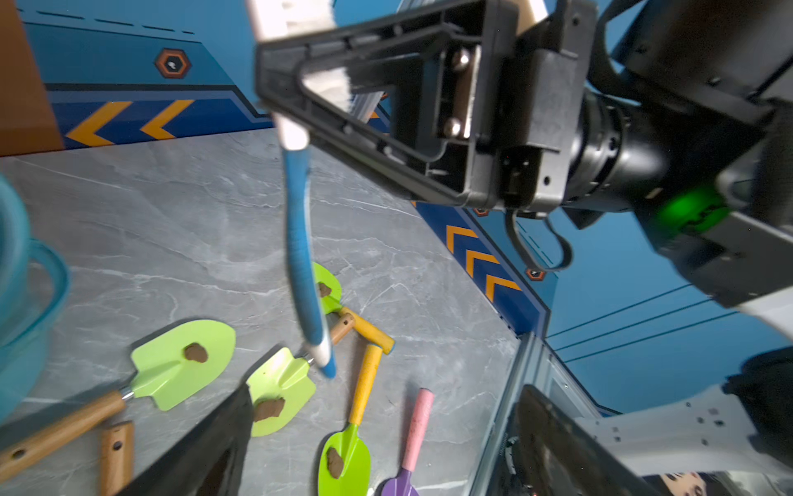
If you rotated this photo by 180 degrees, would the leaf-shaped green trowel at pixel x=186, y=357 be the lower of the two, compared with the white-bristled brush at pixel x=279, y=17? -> No
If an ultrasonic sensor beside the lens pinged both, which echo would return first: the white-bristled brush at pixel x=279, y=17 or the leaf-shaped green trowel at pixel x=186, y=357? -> The white-bristled brush
